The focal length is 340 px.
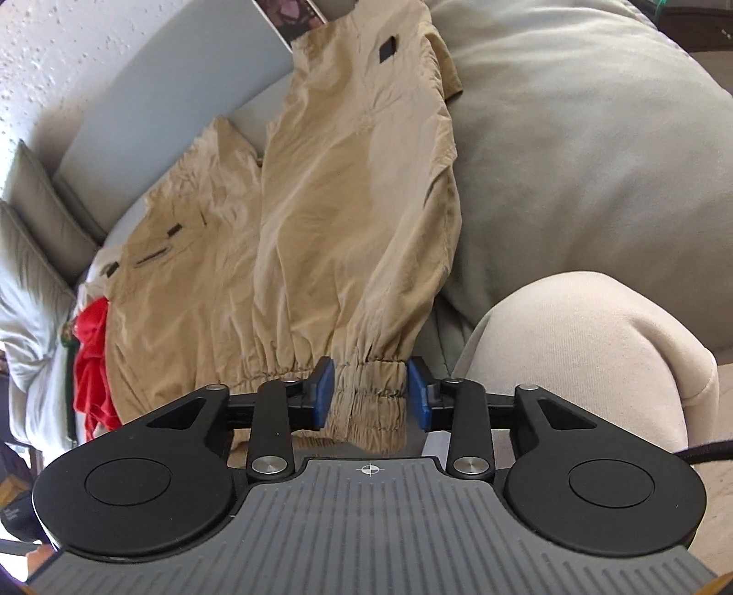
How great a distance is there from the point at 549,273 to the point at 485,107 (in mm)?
134

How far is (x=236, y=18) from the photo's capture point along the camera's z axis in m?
0.429

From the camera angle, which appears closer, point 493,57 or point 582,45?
point 582,45

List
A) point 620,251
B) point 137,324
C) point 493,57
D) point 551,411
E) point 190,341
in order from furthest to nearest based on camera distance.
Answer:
point 137,324 > point 190,341 > point 493,57 > point 620,251 > point 551,411

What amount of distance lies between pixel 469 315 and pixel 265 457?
18.4 centimetres

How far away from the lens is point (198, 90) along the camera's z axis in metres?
0.523

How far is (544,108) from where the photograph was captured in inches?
7.31

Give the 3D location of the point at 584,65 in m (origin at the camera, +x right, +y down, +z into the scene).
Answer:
(0.148, -0.158, 0.167)

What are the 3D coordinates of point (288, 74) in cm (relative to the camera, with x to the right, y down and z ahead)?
(-15.3, -38.2, 50.5)

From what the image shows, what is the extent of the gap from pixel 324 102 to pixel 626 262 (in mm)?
377

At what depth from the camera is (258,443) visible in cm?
6.4

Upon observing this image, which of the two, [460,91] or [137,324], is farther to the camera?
[137,324]

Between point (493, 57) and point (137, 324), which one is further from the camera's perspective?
point (137, 324)

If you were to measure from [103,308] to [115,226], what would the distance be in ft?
1.661

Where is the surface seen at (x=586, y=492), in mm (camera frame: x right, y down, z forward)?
(38, 37, 45)

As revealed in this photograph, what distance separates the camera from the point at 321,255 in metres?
0.250

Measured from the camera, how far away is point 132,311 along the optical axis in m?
0.336

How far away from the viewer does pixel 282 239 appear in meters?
0.257

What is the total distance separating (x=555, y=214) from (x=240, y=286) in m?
0.243

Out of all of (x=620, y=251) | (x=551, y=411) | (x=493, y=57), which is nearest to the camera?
(x=551, y=411)

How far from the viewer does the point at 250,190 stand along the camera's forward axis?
0.356 metres

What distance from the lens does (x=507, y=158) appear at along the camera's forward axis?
204mm

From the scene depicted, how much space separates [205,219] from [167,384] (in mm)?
221
